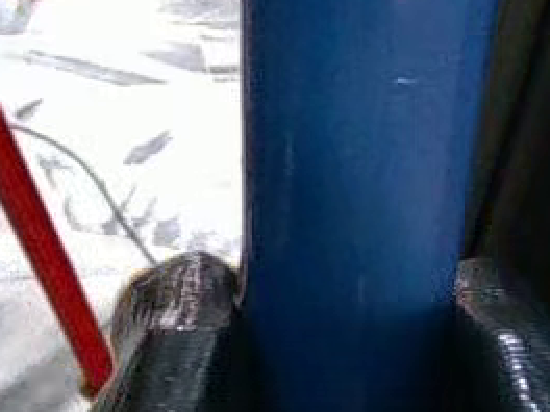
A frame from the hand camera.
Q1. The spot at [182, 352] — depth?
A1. about 7.3 centimeters

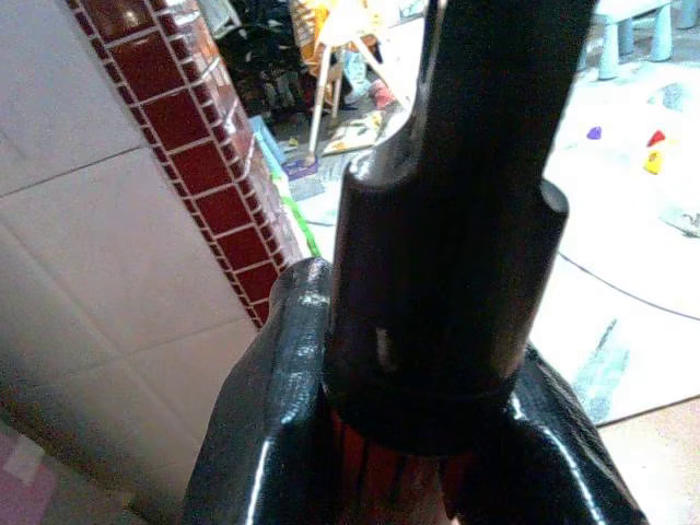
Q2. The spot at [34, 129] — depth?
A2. about 41.9 centimeters

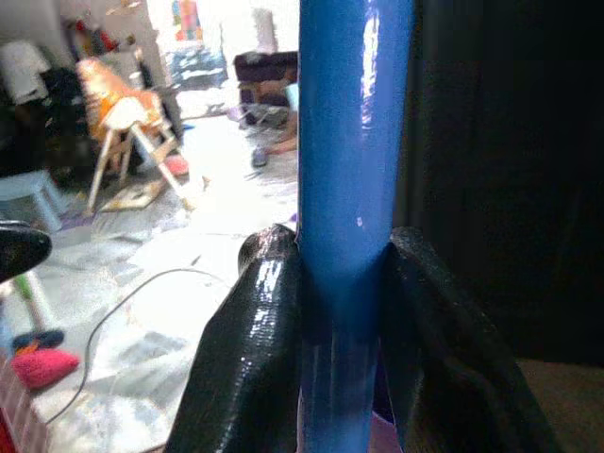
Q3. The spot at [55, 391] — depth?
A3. about 113.4 centimeters

